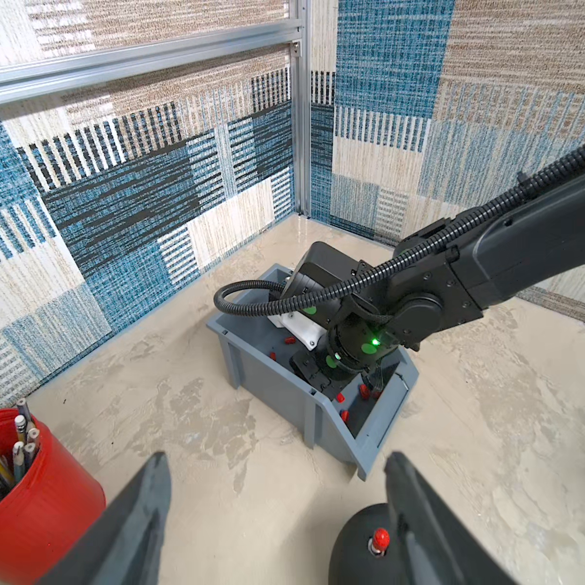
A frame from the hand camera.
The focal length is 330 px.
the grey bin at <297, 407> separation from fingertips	0.325 m
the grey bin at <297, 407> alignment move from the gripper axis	0.021 m right, 0.223 m down
